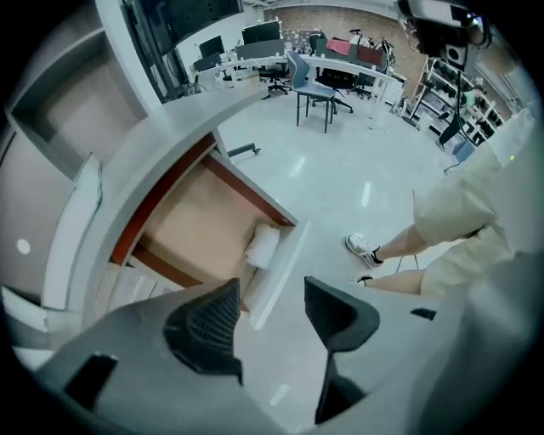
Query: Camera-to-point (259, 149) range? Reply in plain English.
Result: Close to 1164 mm.
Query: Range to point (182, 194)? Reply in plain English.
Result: Maybe 191 mm.
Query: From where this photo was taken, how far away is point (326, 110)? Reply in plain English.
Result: About 1060 mm.
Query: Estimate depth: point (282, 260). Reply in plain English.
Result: It's 214 mm away.
